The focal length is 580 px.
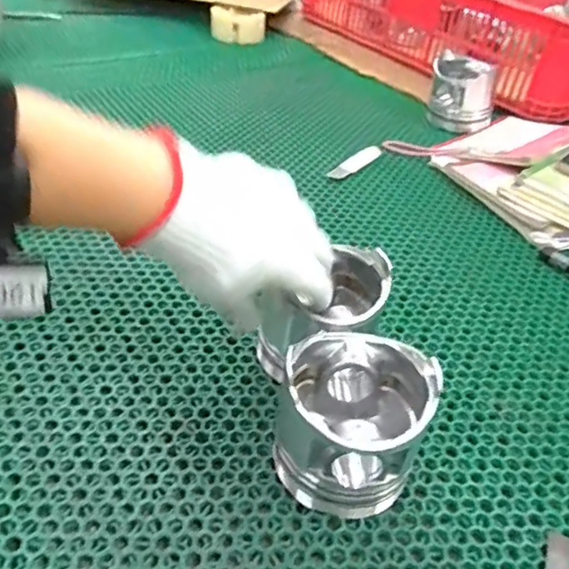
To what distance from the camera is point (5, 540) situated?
1.088 ft

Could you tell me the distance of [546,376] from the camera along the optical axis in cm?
47.1

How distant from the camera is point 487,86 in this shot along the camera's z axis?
795 millimetres

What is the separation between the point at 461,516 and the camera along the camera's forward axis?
36.8 cm

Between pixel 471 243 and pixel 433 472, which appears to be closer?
pixel 433 472

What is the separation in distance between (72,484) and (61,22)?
0.914 metres

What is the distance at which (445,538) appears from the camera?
35.5 cm

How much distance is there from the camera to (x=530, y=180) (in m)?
0.643

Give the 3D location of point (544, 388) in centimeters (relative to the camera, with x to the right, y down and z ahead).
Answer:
(20.6, 8.3, 46.0)

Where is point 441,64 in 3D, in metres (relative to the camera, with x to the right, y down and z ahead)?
(0.225, -0.316, 0.834)

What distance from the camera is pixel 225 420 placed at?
409mm

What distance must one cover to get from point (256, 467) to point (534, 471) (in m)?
0.191

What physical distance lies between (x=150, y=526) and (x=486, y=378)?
0.908ft

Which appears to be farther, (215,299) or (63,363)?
(63,363)

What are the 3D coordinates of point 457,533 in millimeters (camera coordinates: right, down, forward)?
(107, 154, 358)

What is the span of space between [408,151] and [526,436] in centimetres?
43.3

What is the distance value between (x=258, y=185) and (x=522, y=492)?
0.267 meters

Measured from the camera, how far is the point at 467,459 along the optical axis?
403mm

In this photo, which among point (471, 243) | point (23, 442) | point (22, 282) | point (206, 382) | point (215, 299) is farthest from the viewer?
point (471, 243)

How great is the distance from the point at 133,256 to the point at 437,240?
310 mm

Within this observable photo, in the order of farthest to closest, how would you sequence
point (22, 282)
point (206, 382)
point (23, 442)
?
point (206, 382) > point (23, 442) > point (22, 282)

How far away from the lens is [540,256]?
59.8cm
